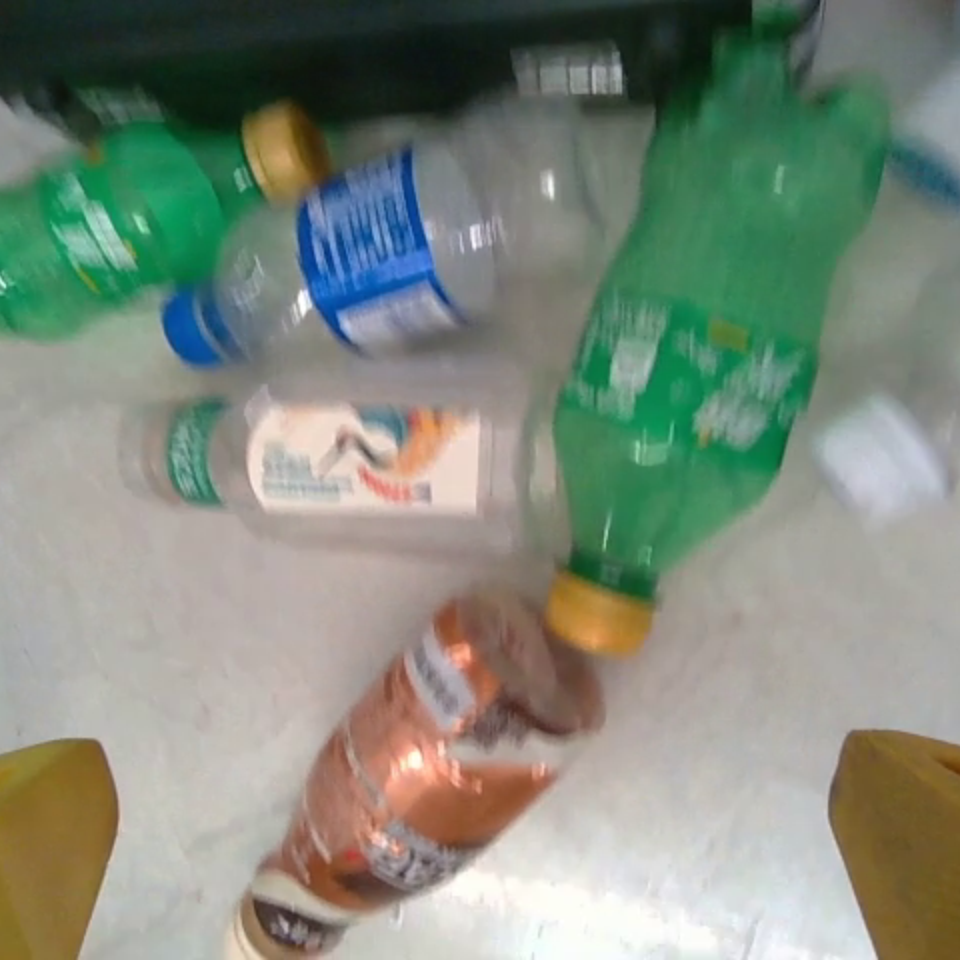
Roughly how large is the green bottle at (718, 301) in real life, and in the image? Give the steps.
Real size ≈ 15.4 cm
Edge pixels: (591, 651), (795, 91)
Size in pixels = sqrt((795 - 591)^2 + (651 - 91)^2) = 596 px
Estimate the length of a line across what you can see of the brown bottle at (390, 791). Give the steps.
Real size ≈ 5.3 cm
Edge pixels: (330, 738), (468, 860)
Size in pixels = sqrt((468 - 330)^2 + (860 - 738)^2) = 184 px
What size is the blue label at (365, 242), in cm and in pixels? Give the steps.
Real size ≈ 5.2 cm
Edge pixels: (346, 173), (394, 343)
Size in pixels = sqrt((394 - 346)^2 + (343 - 173)^2) = 177 px
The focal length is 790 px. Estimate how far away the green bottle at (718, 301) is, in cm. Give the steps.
Depth = focal length * real size / size in pixels = 790 * 15.4 / 596 = 20.4 cm
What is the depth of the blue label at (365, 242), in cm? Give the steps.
Depth = focal length * real size / size in pixels = 790 * 5.2 / 177 = 23.2 cm
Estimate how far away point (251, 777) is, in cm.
30.4
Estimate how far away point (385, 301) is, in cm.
23.5
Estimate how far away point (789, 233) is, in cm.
19.3
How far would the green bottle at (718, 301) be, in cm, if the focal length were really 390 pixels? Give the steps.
Depth = focal length * real size / size in pixels = 390 * 15.4 / 596 = 10.1 cm
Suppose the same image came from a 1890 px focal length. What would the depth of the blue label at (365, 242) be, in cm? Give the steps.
Depth = focal length * real size / size in pixels = 1890 * 5.2 / 177 = 55.5 cm
